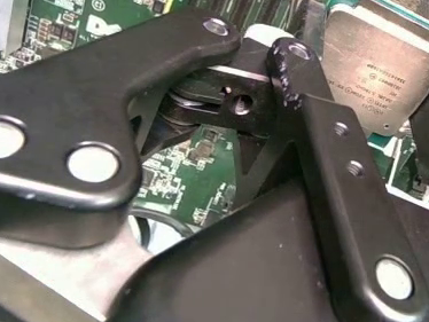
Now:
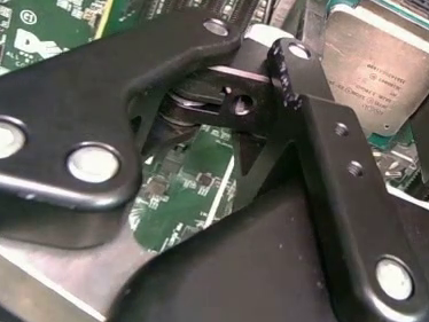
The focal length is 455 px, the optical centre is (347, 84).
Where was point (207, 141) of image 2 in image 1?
hidden
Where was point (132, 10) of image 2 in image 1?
out of view
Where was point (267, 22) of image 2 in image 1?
[296, 0]
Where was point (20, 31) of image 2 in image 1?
[91, 17]
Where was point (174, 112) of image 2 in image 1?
on the gripper
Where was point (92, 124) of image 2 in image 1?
on the gripper
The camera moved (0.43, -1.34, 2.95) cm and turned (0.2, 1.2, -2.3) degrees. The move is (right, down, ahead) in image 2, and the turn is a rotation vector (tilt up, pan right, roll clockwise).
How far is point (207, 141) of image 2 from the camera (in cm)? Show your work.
Same point in image 1: hidden, so can't triangulate
Estimated depth ≈ 17.8 cm
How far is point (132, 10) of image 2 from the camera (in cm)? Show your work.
Same point in image 1: out of view, so can't triangulate
Estimated depth ≈ 13.8 cm
